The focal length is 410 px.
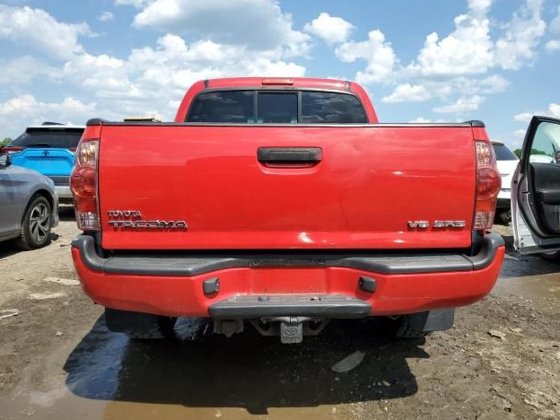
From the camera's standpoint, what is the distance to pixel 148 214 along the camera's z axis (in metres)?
2.16

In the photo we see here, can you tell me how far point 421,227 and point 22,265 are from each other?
5403mm

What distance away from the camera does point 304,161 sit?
7.12ft

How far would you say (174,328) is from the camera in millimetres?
3581

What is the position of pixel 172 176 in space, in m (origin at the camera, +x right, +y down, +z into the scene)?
(-0.56, -0.18, 2.12)

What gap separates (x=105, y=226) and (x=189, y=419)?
122 centimetres

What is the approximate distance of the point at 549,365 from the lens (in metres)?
2.99

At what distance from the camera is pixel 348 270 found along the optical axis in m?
2.20

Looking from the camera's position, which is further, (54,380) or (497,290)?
(497,290)

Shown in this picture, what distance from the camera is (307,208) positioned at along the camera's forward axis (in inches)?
85.5

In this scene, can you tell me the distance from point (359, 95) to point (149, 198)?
2700 millimetres

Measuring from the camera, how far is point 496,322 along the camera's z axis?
3.78 meters

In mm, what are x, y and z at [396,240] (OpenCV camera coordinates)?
(629, 163, 2203)

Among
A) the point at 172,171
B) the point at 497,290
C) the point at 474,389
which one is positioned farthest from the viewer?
the point at 497,290

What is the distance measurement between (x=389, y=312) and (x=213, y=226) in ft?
3.44

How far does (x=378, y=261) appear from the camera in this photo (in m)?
2.16

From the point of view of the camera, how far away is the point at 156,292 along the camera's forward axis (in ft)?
6.84

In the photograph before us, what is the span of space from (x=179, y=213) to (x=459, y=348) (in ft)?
8.13

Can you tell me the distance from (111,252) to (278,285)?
3.09ft

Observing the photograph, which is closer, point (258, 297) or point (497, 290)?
point (258, 297)

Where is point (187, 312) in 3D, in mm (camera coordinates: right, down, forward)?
(-484, 536, 2114)

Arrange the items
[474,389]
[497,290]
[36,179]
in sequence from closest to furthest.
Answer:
1. [474,389]
2. [497,290]
3. [36,179]

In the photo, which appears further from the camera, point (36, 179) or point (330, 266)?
point (36, 179)
